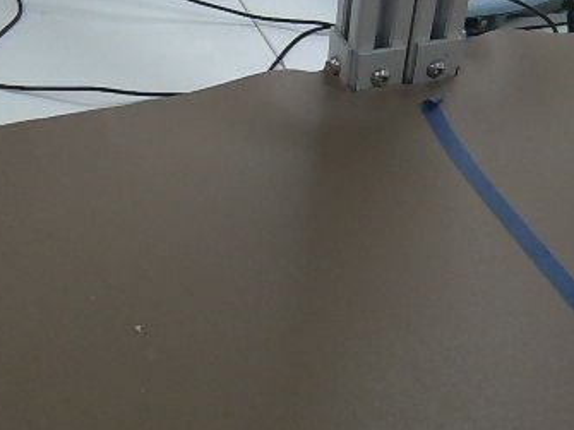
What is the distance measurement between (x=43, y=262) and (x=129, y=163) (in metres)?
0.076

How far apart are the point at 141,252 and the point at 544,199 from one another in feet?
0.613

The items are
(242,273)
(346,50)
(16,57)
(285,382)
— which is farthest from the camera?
(16,57)

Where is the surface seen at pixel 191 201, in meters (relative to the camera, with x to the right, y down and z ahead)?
(-0.045, -0.006, 0.367)

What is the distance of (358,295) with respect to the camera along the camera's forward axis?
326mm

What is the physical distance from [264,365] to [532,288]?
117 mm

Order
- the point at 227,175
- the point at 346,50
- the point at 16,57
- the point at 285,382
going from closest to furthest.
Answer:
the point at 285,382, the point at 227,175, the point at 346,50, the point at 16,57

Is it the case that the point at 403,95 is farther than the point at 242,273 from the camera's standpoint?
Yes

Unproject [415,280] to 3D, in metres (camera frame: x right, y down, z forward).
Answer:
(0.053, 0.027, 0.334)

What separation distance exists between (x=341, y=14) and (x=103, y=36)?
294 millimetres

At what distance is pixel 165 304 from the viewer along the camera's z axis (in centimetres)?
31.8

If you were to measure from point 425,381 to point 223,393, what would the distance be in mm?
75

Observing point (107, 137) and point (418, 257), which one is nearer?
point (418, 257)

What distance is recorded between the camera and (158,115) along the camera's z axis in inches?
16.49

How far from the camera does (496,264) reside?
1.120 feet

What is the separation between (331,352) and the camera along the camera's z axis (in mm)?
302

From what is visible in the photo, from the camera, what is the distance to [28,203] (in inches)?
14.29

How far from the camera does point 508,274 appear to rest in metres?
0.337

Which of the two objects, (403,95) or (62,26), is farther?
(62,26)

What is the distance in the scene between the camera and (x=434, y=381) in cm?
29.4

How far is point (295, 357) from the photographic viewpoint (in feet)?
0.983

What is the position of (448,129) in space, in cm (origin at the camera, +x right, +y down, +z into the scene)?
(8.3, -4.4, 41.6)

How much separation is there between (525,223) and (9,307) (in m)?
0.226
